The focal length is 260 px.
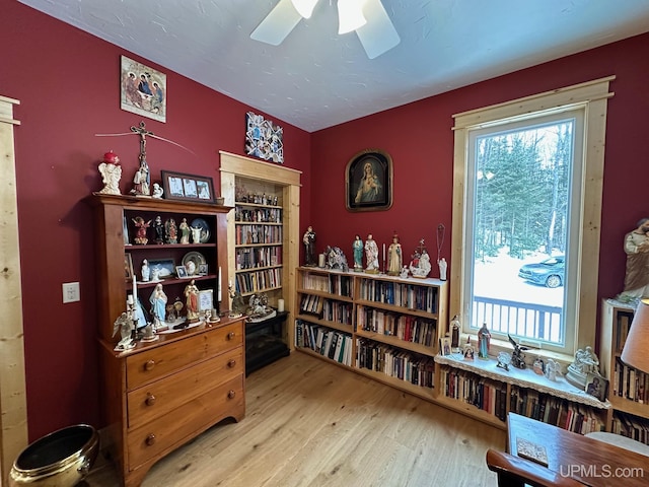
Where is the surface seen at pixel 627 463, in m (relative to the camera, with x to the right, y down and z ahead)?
(1.13, 0.82, 0.96)

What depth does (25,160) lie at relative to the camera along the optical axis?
1433 mm

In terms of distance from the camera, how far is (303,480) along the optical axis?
1.49 metres

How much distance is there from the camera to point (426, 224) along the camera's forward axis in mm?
2463

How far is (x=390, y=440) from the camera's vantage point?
5.85ft

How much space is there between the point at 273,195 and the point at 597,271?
2.91 m

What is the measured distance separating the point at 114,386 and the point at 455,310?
2510 millimetres

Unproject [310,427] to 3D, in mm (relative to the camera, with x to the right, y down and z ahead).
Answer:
(-101, 1355, 1893)

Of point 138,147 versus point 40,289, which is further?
point 138,147

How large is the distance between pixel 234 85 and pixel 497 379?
310cm

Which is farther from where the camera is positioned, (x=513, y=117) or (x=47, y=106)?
(x=513, y=117)

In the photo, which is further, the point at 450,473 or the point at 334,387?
the point at 334,387

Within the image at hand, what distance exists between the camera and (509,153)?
2094 millimetres

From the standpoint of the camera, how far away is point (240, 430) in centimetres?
186

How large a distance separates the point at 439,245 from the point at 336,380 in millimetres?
1634

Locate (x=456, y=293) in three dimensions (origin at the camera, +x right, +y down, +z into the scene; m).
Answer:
(1.17, 0.44, 2.27)

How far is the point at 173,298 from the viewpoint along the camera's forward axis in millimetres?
2020

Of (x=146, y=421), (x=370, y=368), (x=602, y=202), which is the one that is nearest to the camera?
(x=146, y=421)

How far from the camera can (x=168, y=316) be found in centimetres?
187

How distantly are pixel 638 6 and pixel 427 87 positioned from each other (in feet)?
3.82

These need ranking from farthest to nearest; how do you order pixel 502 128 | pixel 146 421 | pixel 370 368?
pixel 370 368, pixel 502 128, pixel 146 421

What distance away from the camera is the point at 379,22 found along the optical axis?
1.17 meters

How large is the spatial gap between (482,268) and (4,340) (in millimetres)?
3207
